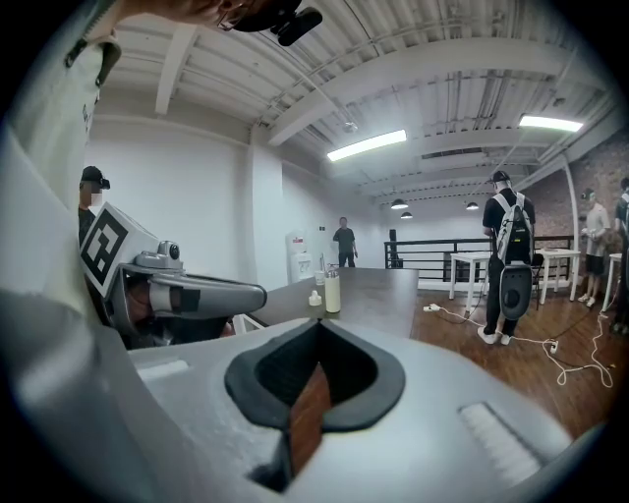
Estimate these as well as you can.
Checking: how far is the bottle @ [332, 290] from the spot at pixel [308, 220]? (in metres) 2.51 m
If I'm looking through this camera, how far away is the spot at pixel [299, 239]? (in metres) 2.47 m
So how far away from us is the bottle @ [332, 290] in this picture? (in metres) 0.57 m
